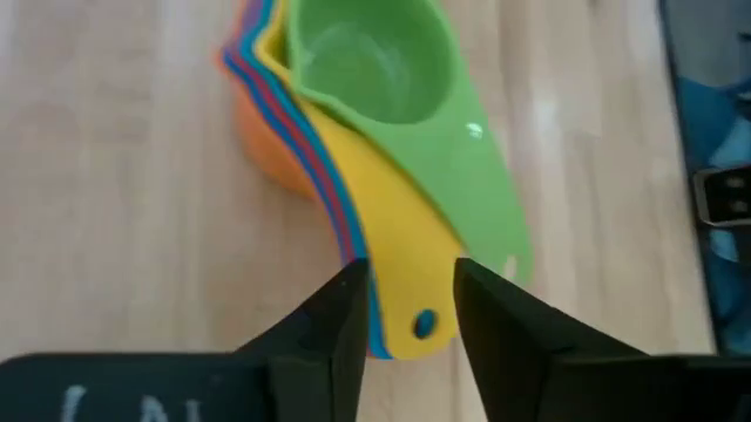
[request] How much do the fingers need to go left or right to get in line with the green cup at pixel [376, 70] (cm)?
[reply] It's 1.1 cm left.
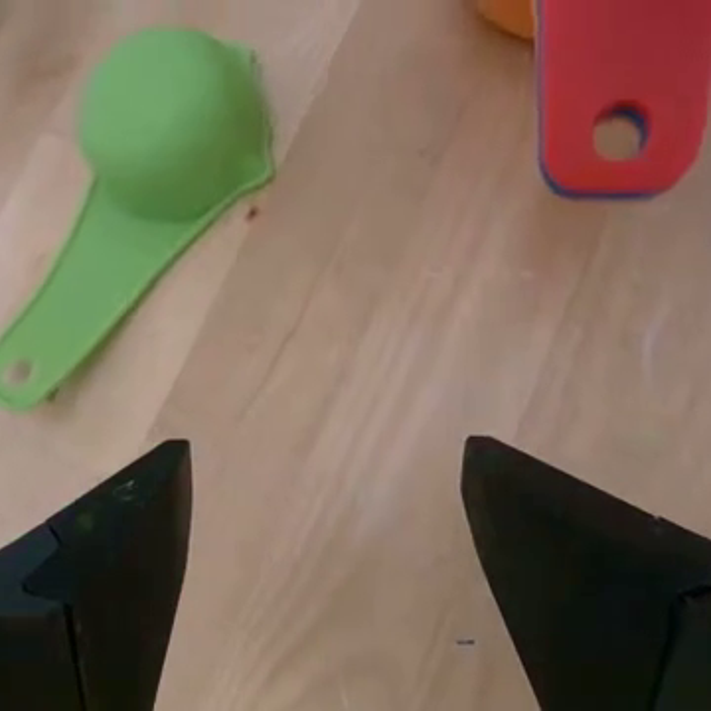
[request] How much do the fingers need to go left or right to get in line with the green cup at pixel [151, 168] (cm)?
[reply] It's 4.5 cm left.
